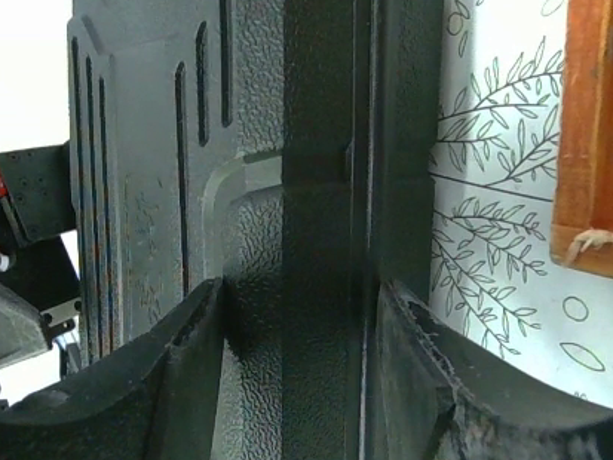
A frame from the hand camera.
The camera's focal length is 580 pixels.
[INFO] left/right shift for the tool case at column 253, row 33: 1.1 cm left
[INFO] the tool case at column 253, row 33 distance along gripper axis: 2.9 cm
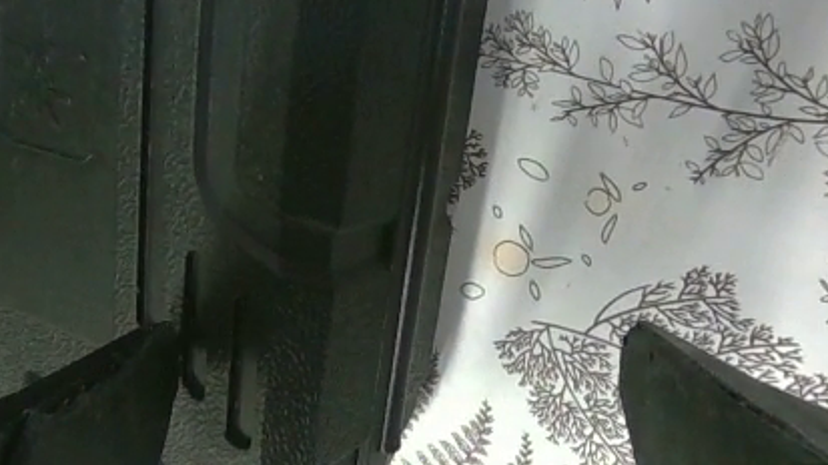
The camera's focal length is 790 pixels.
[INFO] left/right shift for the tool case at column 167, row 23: 4.0 cm left
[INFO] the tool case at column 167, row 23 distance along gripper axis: 3.4 cm
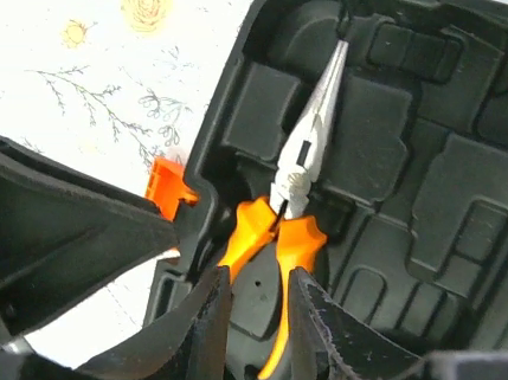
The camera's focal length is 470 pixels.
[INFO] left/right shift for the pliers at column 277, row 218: 0.8 cm right
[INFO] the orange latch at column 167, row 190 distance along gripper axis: 9.0 cm
